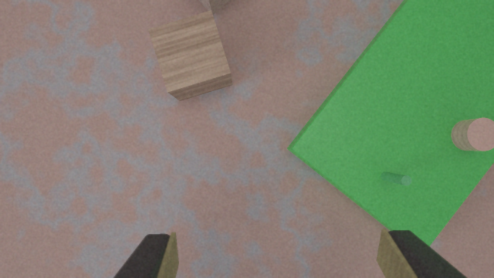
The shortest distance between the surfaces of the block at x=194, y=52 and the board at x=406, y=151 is 50 mm.
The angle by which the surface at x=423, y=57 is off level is 0 deg.
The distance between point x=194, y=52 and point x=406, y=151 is 129 mm.
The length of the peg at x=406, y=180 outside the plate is 24 mm.
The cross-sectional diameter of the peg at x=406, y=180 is 5 mm.
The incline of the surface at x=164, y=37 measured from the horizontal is 0 deg.
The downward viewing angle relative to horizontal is 89 deg.
